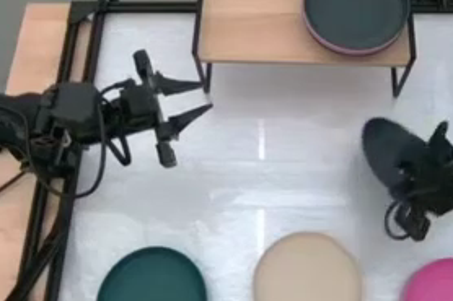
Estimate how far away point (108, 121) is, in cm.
76.1
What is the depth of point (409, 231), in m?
0.75
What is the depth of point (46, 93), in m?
0.70
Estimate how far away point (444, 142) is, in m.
0.83
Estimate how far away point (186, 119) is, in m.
0.79
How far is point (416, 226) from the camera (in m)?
0.74
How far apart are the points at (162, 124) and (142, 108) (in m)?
0.06
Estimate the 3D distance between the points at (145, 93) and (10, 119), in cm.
20.5
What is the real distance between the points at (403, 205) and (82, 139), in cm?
48.0
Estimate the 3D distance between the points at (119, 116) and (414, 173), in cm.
43.6
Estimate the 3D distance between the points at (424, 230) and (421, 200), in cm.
5.0
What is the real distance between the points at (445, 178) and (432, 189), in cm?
2.7
